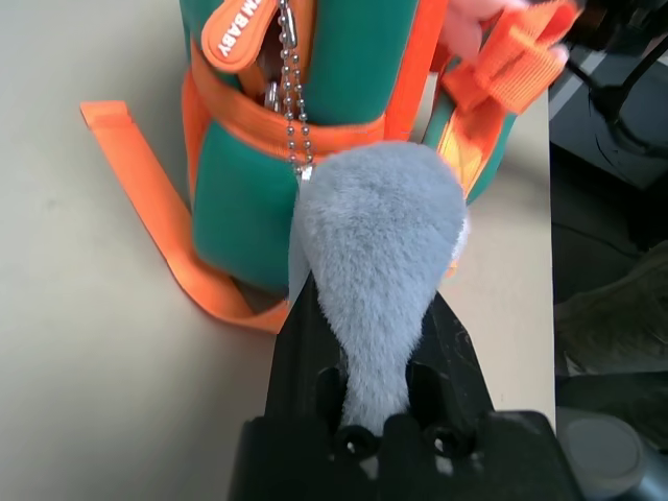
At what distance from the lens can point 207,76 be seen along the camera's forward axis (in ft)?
0.415

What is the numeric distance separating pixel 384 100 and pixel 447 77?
2.00 inches

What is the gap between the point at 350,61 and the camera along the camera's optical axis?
0.120 meters

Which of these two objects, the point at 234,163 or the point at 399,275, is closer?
the point at 399,275

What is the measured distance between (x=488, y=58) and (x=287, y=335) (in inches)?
5.21

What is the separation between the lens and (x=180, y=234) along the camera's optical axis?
210 millimetres

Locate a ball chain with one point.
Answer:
[290, 94]

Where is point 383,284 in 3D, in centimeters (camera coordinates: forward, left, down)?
(9.0, -1.0, 0.7)

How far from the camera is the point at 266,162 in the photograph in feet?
0.457

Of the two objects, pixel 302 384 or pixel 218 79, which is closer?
pixel 302 384

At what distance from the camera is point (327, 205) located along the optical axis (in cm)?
10.0

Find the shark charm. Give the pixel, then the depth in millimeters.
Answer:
(381, 229), 95 millimeters

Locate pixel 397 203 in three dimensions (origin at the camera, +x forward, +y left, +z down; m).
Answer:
(0.098, -0.014, -0.012)

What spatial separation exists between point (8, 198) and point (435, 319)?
0.657 ft

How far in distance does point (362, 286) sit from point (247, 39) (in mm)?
75

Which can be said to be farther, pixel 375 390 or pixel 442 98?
pixel 442 98

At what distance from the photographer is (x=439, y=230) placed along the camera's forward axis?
0.319ft

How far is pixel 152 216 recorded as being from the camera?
21.0 centimetres

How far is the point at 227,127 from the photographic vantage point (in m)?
0.136
